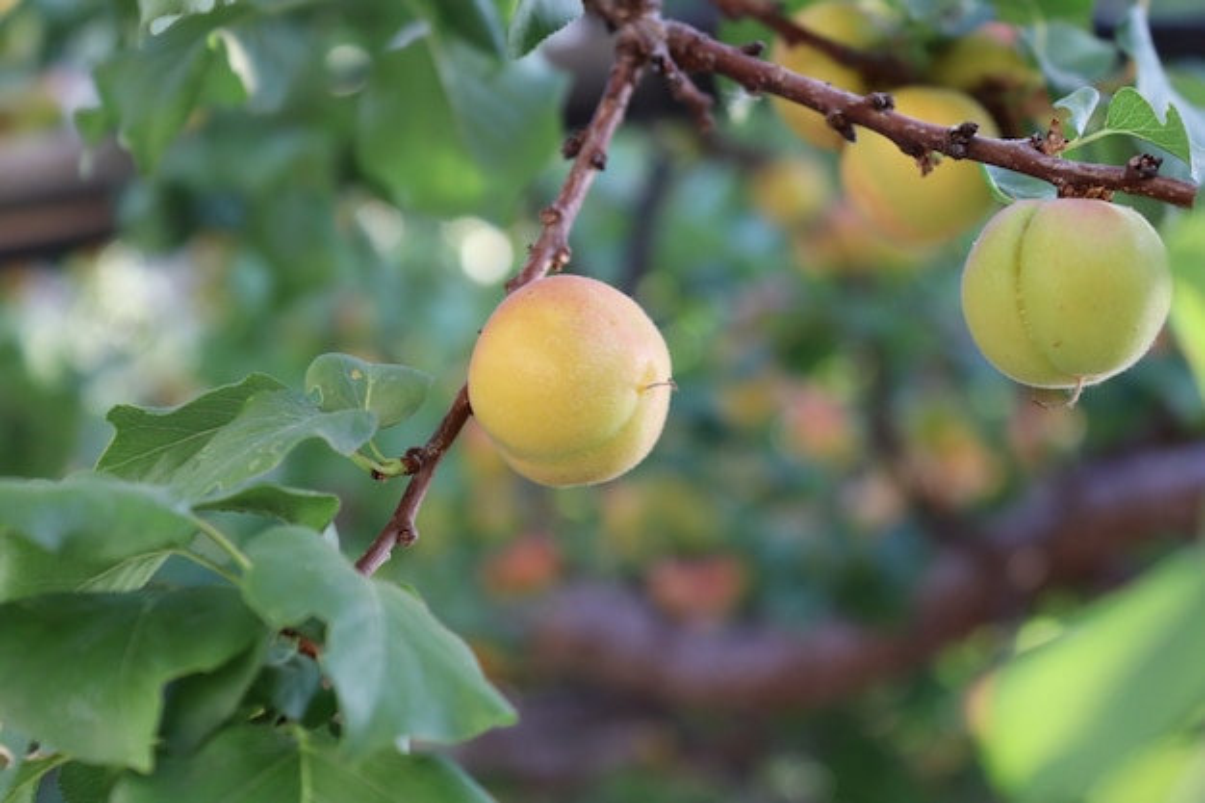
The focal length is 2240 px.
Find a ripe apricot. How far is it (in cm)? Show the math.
Pixel: (1065, 291)
Edges: (963, 310), (1169, 270)
Span in the image = sqrt((1169 - 963)^2 + (310 - 270)^2) = 210 px
Real span ≈ 4.3 cm
Depth = focal length * real span / span in the image = 2240 * 4.3 / 210 = 45.9 cm
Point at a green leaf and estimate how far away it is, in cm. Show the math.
Pixel: (374, 646)
Edges: (251, 542), (476, 734)
Span in the image = sqrt((476 - 251)^2 + (734 - 542)^2) = 296 px
Real span ≈ 5.3 cm
Depth = focal length * real span / span in the image = 2240 * 5.3 / 296 = 40.1 cm
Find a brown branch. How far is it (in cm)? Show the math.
Pixel: (913, 129)
Edges: (670, 49), (1186, 207)
Span in the image = sqrt((1186 - 670)^2 + (207 - 49)^2) = 540 px
Real span ≈ 11.6 cm
Depth = focal length * real span / span in the image = 2240 * 11.6 / 540 = 48.1 cm
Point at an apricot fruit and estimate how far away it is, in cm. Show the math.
Pixel: (570, 382)
Edges: (538, 280), (601, 480)
Span in the image = sqrt((601 - 538)^2 + (480 - 280)^2) = 210 px
Real span ≈ 4.3 cm
Depth = focal length * real span / span in the image = 2240 * 4.3 / 210 = 45.9 cm
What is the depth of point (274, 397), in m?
0.463
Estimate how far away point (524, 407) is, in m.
0.457
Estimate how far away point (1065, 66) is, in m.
0.571
